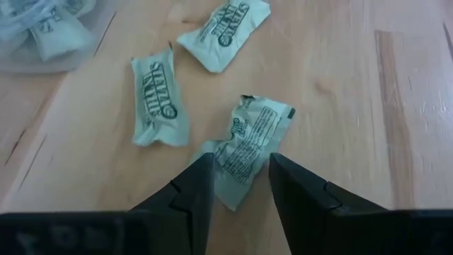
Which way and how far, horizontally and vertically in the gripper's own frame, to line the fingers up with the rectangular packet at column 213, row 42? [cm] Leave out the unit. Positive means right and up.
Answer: [-1.7, 5.4]
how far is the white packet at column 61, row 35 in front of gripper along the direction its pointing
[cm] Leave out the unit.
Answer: 3.6
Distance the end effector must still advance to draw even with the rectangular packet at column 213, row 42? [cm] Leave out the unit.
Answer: 4.3
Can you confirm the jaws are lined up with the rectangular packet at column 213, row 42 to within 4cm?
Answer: nope
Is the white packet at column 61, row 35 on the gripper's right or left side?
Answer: left
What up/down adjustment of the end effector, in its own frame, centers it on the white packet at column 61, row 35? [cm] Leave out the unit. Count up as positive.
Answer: 5.8
